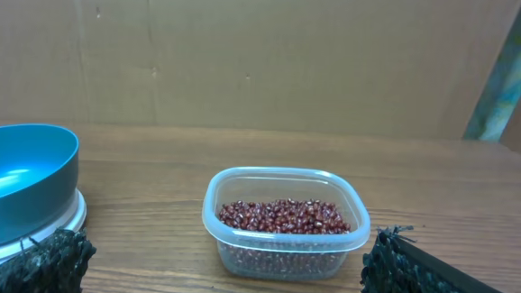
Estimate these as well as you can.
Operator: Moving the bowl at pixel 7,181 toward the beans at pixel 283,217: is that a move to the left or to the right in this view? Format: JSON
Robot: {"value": "right"}
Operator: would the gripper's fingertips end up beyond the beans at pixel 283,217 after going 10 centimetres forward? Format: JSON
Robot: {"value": false}
